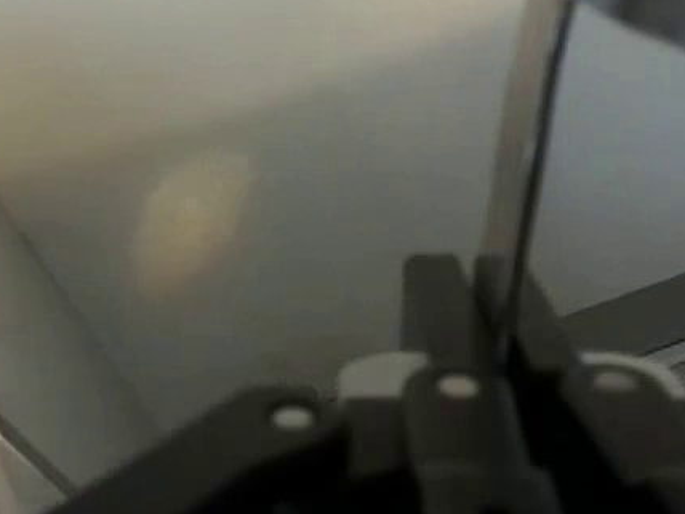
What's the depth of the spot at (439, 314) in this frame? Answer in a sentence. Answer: The range from the camera to the spot at (439, 314) is 15.0 centimeters.
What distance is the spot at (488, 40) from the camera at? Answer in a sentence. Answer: The z-distance from the camera to the spot at (488, 40) is 40.8 centimeters.
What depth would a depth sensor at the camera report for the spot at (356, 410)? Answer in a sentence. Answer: The scene depth at the spot at (356, 410) is 13.2 centimeters.
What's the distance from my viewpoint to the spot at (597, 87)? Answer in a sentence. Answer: From where the picture was taken, the spot at (597, 87) is about 42.7 centimeters away.
